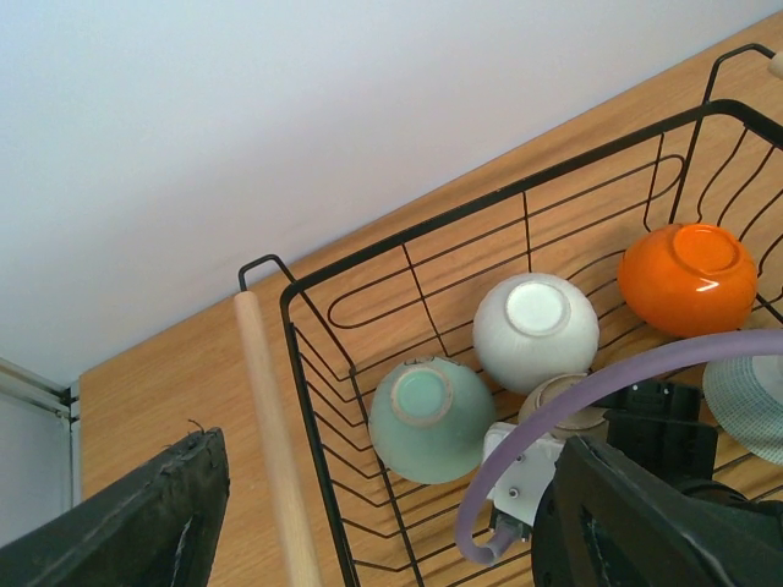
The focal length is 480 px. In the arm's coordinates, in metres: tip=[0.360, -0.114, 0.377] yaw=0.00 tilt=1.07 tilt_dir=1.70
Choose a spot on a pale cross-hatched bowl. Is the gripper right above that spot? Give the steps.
Pale cross-hatched bowl: pixel (746, 404)
Where the gripper would land: (494, 582)
Gap right in the picture ≈ 0.207 m
Gap up in the picture ≈ 0.115 m
Picture right, in the arm's axes = (cos(yaw), sin(yaw)) = (cos(0.00), sin(0.00)) = (1.000, 0.000)
Picture up, in the arm's axes = (-sin(yaw), cos(yaw)) = (0.000, 1.000)
Move = gap right × picture right + gap up × picture up = 0.207 × (1.000, 0.000) + 0.115 × (0.000, 1.000) = (0.207, 0.115) m
Target = tip + move = (0.360, -0.114) + (0.207, 0.115) = (0.567, 0.001) m
Distance to move = √(0.207² + 0.115²) = 0.237 m
Lined up (within 0.02 m)? 0.237 ≥ 0.02, so no
